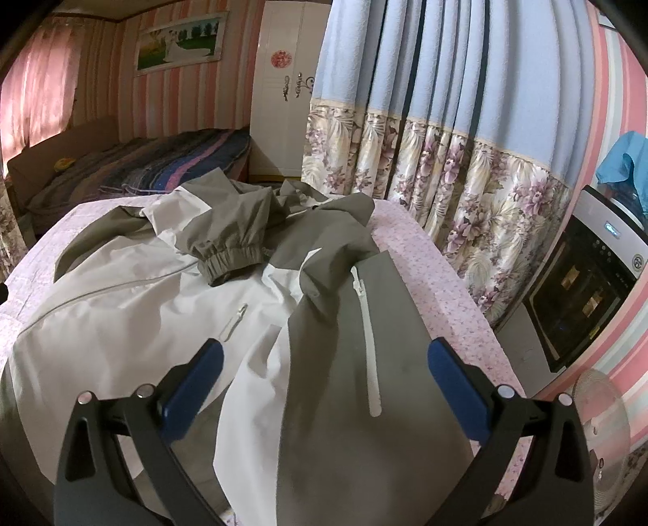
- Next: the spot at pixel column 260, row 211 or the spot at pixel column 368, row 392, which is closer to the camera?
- The spot at pixel column 368, row 392
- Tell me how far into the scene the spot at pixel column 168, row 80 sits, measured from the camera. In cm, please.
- ~206.5 cm
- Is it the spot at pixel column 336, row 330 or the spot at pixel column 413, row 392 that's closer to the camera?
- The spot at pixel column 413, row 392
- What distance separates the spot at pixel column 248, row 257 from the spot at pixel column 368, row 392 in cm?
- ~19.9 cm
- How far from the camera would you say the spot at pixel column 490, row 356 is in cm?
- ~26.4 cm
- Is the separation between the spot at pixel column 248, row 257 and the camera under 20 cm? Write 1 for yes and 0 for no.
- 0
